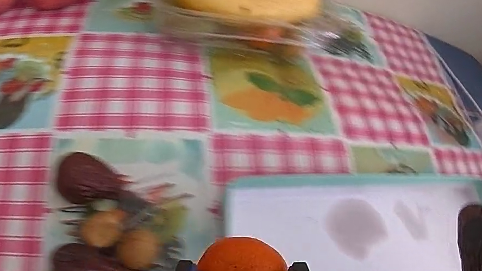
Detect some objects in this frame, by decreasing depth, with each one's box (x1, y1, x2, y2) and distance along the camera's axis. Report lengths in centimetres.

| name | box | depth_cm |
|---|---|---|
| dark brown date | [57, 152, 123, 204] | 19.8 |
| small brown round fruit | [117, 228, 160, 271] | 19.4 |
| small brown round fruit | [80, 209, 127, 249] | 19.4 |

